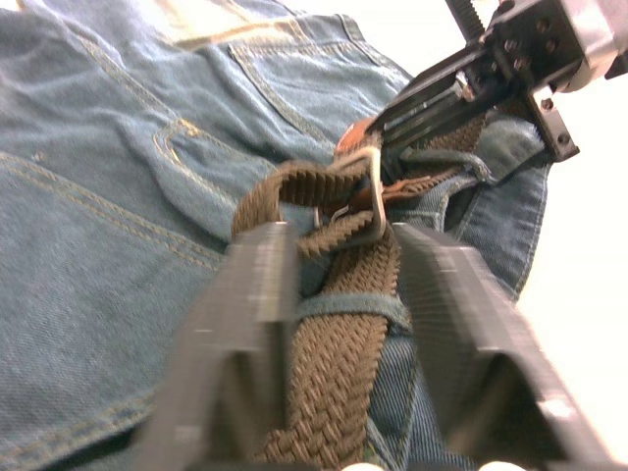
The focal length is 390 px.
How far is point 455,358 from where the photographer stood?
0.208 ft

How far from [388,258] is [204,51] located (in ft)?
0.804

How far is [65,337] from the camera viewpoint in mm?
151

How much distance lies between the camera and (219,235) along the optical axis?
0.186 metres

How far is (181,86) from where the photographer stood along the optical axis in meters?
0.272

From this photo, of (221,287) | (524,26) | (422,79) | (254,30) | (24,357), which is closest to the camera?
(221,287)

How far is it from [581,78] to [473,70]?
0.051 metres

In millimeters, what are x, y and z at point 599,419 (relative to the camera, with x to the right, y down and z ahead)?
(129, 84, 172)

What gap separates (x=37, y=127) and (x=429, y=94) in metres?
0.223

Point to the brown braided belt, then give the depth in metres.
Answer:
[339, 339], 0.135 metres

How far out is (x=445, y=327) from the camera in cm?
6.7

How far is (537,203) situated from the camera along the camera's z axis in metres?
0.237

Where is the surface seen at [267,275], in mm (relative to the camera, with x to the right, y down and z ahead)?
(-8, 7, 69)

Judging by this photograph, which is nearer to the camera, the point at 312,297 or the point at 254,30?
the point at 312,297

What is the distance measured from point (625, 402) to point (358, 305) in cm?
14.6

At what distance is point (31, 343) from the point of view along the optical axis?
0.478ft

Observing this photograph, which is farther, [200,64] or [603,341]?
[200,64]

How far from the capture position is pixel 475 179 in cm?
22.8

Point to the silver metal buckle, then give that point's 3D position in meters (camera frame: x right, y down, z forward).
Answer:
[361, 196], at (0.022, -0.017, 0.177)
